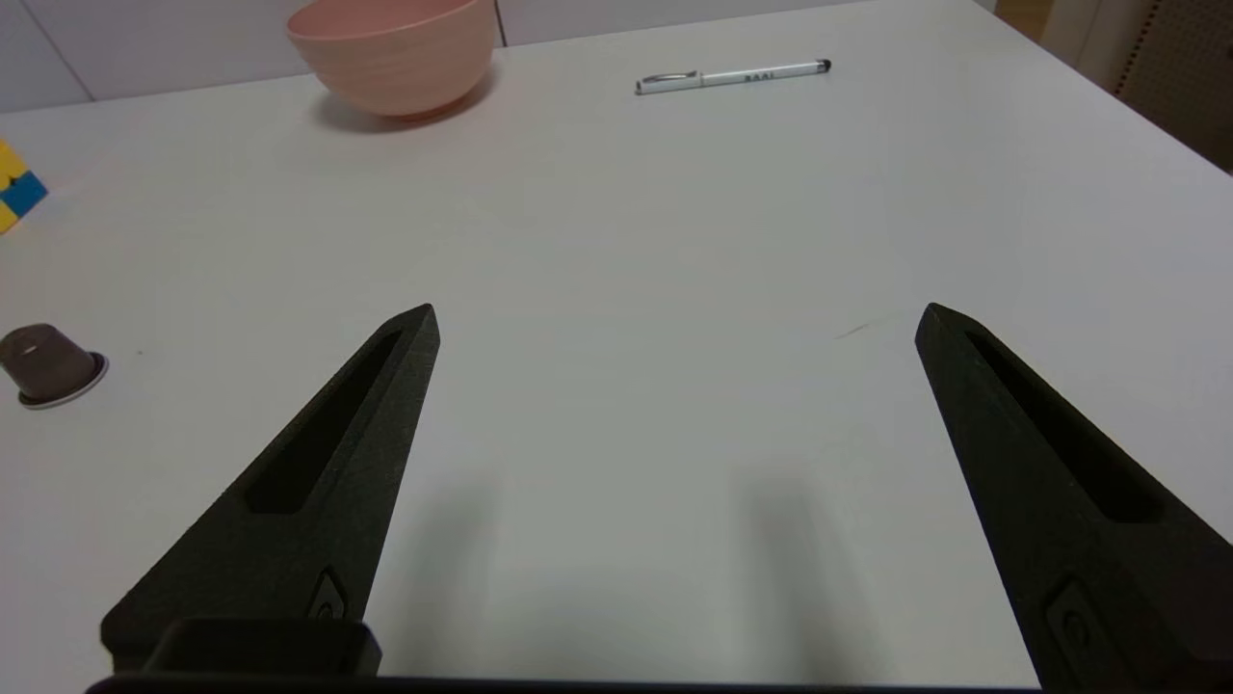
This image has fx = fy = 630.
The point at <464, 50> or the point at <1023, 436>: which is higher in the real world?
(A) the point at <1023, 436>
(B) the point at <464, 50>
A
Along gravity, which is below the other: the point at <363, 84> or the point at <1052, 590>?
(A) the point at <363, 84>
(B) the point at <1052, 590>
A
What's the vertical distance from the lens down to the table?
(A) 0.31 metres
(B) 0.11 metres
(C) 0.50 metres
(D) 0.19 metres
D
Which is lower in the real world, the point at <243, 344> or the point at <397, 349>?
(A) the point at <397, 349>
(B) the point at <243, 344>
B
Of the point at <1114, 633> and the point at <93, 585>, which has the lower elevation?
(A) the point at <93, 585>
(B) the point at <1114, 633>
A
